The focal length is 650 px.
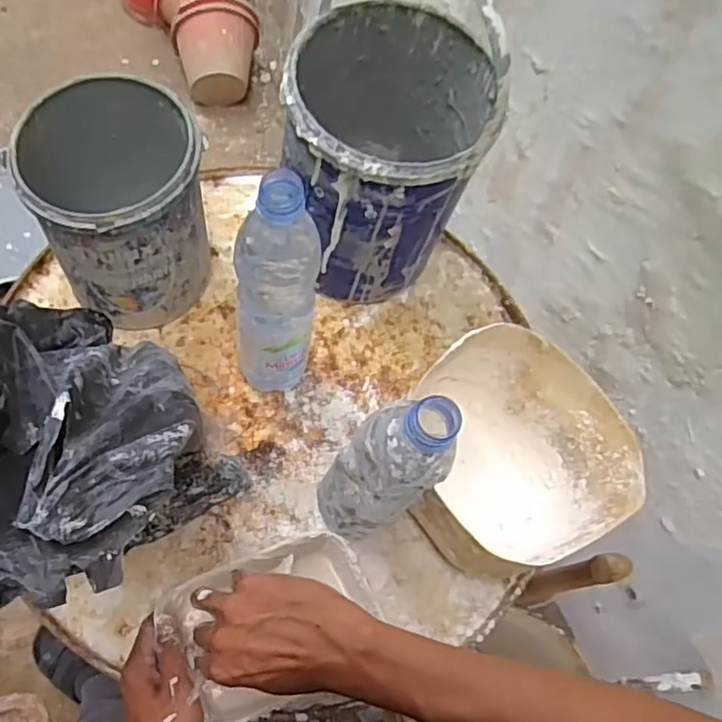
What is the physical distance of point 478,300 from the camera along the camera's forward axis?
2.501 ft

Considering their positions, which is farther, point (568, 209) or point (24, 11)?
point (24, 11)

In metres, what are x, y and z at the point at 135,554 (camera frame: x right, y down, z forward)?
(-0.201, 0.173, 0.538)

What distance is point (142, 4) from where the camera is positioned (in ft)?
7.179

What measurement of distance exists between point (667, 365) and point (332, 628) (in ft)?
2.458

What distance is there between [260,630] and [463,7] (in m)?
1.148

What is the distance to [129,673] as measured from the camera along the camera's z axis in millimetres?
451

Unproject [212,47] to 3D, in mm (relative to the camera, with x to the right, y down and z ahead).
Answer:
(-445, -888, 2005)

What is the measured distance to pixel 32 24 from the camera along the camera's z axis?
7.196ft

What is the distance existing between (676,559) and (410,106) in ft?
2.413

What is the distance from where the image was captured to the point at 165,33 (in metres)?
2.255

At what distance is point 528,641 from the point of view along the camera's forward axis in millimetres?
1125

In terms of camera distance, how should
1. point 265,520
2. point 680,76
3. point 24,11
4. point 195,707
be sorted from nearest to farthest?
1. point 195,707
2. point 265,520
3. point 680,76
4. point 24,11

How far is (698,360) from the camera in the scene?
919 mm

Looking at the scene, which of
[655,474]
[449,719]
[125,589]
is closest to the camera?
[449,719]

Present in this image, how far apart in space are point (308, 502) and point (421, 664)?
0.263 meters

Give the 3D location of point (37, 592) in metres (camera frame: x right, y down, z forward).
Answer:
(-0.178, 0.127, 0.321)

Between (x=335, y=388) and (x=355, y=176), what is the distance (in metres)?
0.201

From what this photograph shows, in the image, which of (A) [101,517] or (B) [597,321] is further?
(B) [597,321]

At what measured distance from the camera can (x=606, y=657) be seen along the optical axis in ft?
3.839

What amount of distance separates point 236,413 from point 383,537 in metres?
0.184

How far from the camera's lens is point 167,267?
0.589 metres

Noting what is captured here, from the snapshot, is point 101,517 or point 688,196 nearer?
point 101,517
